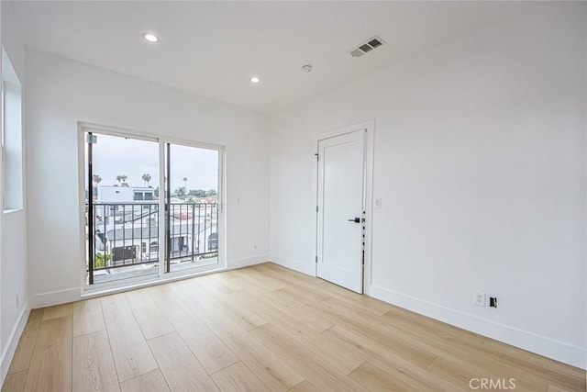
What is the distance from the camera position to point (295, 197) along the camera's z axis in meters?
4.14

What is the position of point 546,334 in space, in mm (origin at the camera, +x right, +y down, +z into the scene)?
(1994, 1093, 1908)

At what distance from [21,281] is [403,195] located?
394 cm

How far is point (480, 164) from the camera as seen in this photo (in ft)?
7.29

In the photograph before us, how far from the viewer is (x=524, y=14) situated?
2.01m

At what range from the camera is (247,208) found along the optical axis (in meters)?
4.34

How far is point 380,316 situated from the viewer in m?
2.55

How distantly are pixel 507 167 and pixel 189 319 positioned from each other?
10.8ft

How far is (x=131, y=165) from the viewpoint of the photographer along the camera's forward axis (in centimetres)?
329

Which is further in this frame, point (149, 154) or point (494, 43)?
point (149, 154)

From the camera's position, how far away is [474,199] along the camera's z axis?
7.38 feet

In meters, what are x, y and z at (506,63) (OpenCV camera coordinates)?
(1.84, -1.14, 2.09)

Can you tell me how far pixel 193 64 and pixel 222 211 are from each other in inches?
86.6

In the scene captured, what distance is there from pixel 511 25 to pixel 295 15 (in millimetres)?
1842

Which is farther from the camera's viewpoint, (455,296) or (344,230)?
(344,230)

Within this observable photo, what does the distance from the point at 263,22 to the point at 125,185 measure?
2.66 m

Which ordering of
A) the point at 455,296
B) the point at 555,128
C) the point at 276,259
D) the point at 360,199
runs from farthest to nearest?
the point at 276,259 > the point at 360,199 > the point at 455,296 > the point at 555,128

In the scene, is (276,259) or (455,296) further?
(276,259)

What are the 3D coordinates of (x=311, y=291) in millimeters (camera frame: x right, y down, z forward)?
(237, 1266, 3209)

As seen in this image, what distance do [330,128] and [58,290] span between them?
3.89m

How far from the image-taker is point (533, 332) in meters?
1.96

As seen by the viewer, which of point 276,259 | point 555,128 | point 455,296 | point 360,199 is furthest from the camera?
point 276,259

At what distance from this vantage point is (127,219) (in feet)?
11.0
